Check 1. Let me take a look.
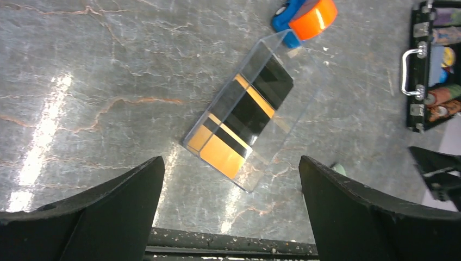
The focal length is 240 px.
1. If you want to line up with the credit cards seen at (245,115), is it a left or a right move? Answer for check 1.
Right!
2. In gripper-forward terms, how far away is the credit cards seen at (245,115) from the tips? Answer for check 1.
Close to 151 mm.
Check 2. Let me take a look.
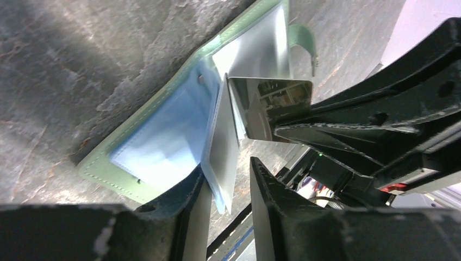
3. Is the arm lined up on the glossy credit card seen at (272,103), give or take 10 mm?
no
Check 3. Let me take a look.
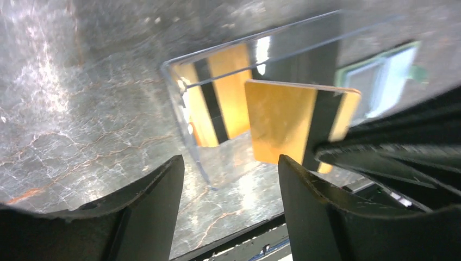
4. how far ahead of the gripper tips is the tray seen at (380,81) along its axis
187 mm.
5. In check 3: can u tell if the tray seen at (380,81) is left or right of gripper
Pretty sure it's right.
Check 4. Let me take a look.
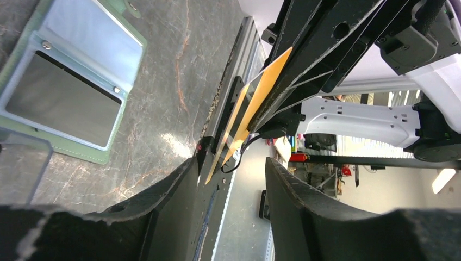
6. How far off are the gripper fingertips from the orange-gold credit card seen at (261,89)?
48 mm.
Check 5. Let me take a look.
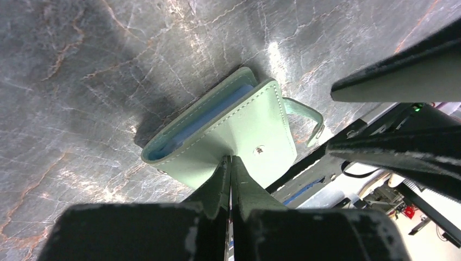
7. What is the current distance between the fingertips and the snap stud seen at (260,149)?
roughly 22 mm
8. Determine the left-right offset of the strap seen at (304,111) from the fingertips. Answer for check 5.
48 mm right, roughly.
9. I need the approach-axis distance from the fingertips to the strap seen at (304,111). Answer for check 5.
Looks like 28 mm.
